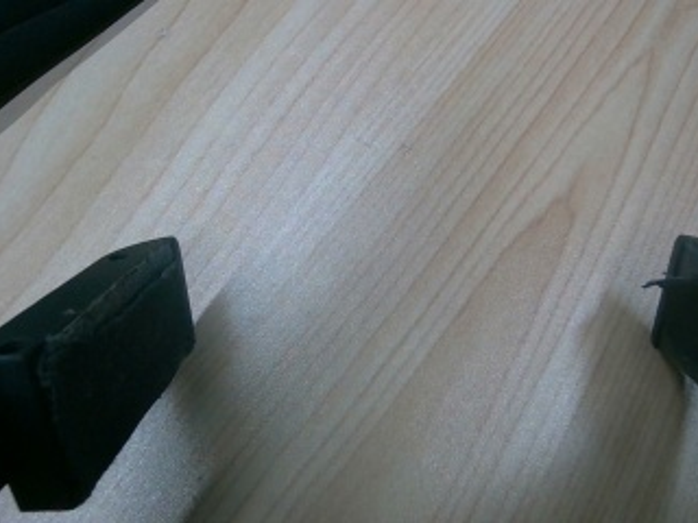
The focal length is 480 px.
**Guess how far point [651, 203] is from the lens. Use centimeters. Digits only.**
10

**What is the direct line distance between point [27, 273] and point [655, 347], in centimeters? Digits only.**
13

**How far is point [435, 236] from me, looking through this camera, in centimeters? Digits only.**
11

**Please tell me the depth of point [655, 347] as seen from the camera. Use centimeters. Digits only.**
9

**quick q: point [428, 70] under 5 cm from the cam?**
no

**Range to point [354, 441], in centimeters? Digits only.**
9

